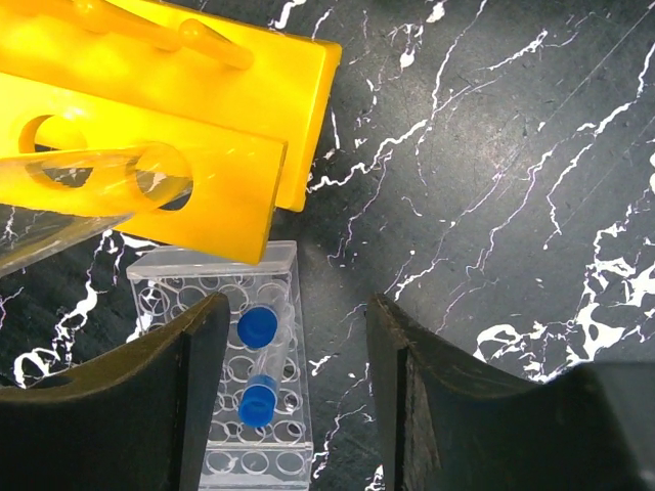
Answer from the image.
From the viewpoint of this photo, the surface at (395, 224) is 22.3 cm away.
The surface at (487, 153) sits 21.1 cm from the camera.
The scene depth at the surface at (395, 80) is 20.4 cm.
The z-distance from the camera to the surface at (339, 82) is 20.5 cm.
